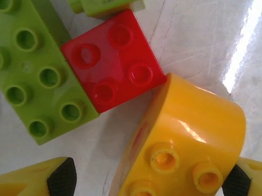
The gripper's vertical error to the long green brick at (23, 57), expressed in its own frame, is 4.5 centimeters up.
The separation between the fingertips and the yellow brick at (177, 152) measures 2.6 centimeters.
The end effector points straight at the red brick at (113, 59) after shifting 1.4 centimeters left and 4.4 centimeters up.
Relative to the gripper, the long green brick at (23, 57) is on the left.
The red brick at (113, 59) lies at roughly 8.6 centimeters from the camera.
